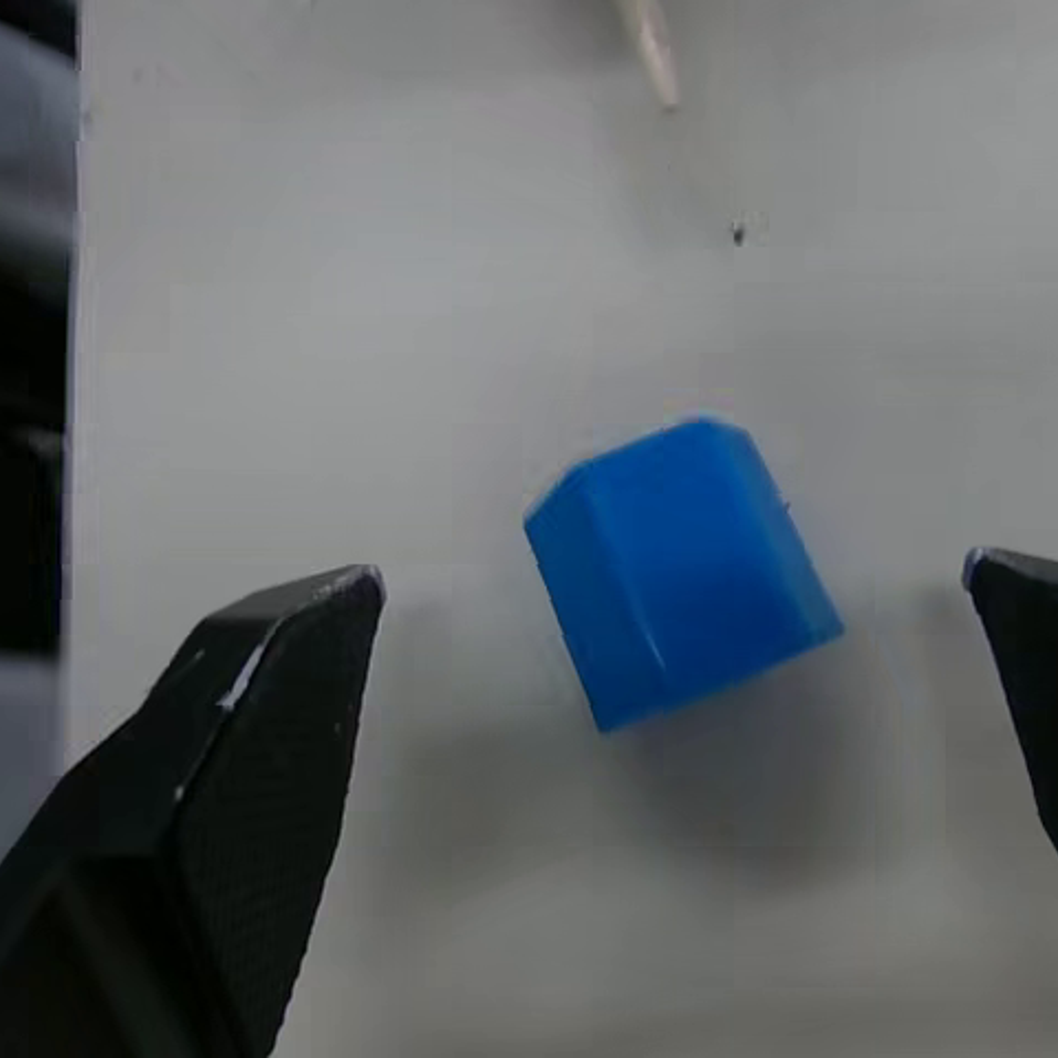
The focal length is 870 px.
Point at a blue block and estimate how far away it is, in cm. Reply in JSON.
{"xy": [682, 569], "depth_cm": 9.6}
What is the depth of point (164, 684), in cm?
6.8
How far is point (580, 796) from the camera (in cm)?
10.9
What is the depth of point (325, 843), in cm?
8.2
